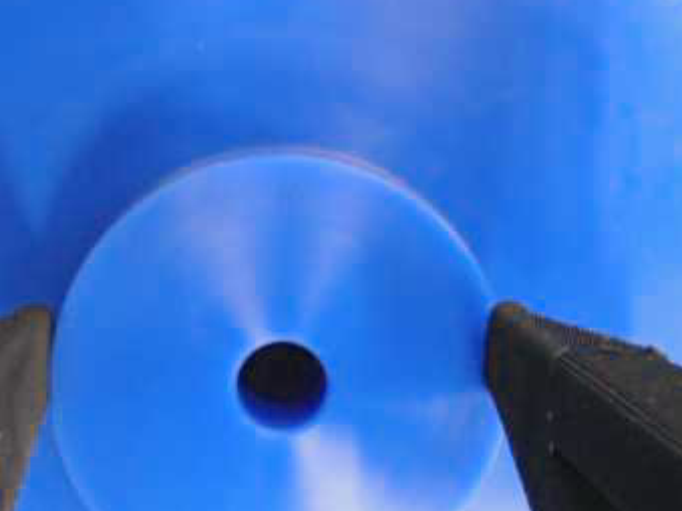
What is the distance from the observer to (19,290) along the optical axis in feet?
0.529

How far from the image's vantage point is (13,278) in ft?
0.528

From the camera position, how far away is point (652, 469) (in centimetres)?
10.6

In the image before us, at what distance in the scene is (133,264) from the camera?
0.155 meters

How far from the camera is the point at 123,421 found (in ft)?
0.518

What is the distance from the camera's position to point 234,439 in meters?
0.159

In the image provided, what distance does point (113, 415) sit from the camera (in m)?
0.158

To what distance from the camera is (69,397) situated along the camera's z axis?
157 mm
